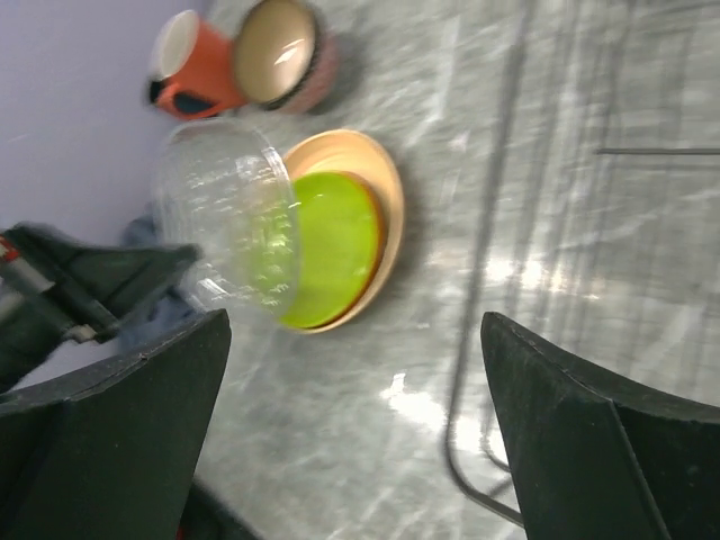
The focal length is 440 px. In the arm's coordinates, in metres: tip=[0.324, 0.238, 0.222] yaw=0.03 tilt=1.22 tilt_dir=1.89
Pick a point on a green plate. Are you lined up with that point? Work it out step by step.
Green plate: pixel (339, 219)
Where the gripper would land if it went straight down: (543, 352)
Gap right in the picture ≈ -0.171 m
Gap up in the picture ≈ 0.128 m
Picture right, in the arm's axes = (cos(yaw), sin(yaw)) = (cos(0.03), sin(0.03)) = (1.000, 0.030)
Picture up, in the arm's axes = (-sin(yaw), cos(yaw)) = (-0.030, 1.000)
Move = gap right × picture right + gap up × picture up = -0.171 × (1.000, 0.030) + 0.128 × (-0.030, 1.000) = (-0.175, 0.123) m
Goal = tip + move = (0.324, 0.238) + (-0.175, 0.123) = (0.149, 0.361) m
Length of the move = √((-0.175)² + 0.123²) = 0.214 m
Lined up (within 0.02 m)? 0.214 ≥ 0.02, so no
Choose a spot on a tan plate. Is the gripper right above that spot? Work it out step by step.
Tan plate: pixel (345, 151)
Where the gripper would land if it went straight down: (543, 352)
Gap right in the picture ≈ -0.166 m
Gap up in the picture ≈ 0.199 m
Picture right, in the arm's axes = (cos(yaw), sin(yaw)) = (cos(0.03), sin(0.03)) = (1.000, 0.030)
Picture up, in the arm's axes = (-sin(yaw), cos(yaw)) = (-0.030, 1.000)
Move = gap right × picture right + gap up × picture up = -0.166 × (1.000, 0.030) + 0.199 × (-0.030, 1.000) = (-0.172, 0.194) m
Goal = tip + move = (0.324, 0.238) + (-0.172, 0.194) = (0.152, 0.432) m
Length of the move = √((-0.172)² + 0.194²) = 0.259 m
Lined up (within 0.02 m)? 0.259 ≥ 0.02, so no
